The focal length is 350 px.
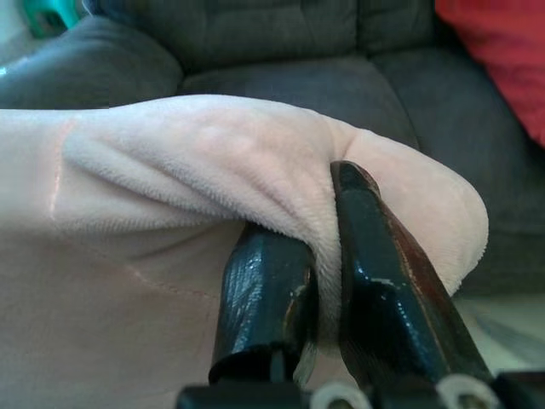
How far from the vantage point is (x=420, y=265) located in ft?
0.188

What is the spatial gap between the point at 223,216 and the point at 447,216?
0.191 feet

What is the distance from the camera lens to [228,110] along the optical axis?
7.4 cm

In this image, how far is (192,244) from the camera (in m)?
0.079

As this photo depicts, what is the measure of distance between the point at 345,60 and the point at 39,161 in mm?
852

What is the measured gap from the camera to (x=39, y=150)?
89 mm

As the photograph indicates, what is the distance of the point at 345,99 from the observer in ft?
2.149

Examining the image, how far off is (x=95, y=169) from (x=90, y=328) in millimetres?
51

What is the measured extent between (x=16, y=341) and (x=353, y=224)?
10.4 cm

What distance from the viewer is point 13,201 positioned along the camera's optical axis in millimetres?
86

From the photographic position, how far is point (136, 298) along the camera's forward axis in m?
0.093

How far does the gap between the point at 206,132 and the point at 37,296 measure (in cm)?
7.1

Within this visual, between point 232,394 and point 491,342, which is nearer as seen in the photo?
point 232,394

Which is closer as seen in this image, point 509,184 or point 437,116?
point 509,184

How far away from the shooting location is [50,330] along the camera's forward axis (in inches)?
3.90

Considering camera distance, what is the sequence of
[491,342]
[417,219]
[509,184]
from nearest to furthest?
[417,219] → [509,184] → [491,342]

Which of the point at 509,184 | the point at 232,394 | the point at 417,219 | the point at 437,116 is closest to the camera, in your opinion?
the point at 232,394

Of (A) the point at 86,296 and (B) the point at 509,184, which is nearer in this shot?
(A) the point at 86,296

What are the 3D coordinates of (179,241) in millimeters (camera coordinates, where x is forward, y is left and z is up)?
(79, 21, -10)

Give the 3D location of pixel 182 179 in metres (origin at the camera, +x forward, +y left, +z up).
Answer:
(0.066, 0.017, 0.004)

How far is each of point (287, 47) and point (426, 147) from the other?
467mm

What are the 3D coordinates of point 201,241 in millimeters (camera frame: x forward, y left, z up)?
(77, 16, -10)

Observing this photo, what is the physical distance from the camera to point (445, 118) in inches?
22.86
